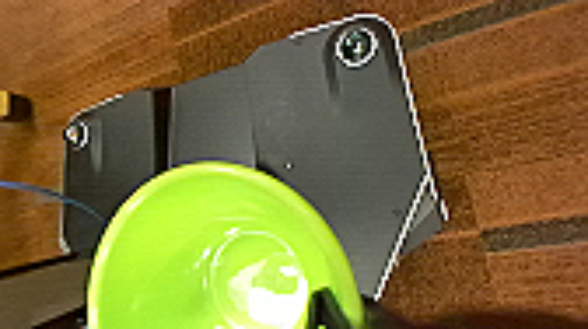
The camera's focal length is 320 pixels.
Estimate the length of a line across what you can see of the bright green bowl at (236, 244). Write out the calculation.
True span: about 10.0 cm
Endpoints: (103, 244), (337, 244)
Apparent span = 337 - 103 = 234 px
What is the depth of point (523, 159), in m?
0.60
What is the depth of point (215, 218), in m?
0.16
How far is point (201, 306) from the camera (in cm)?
16.4
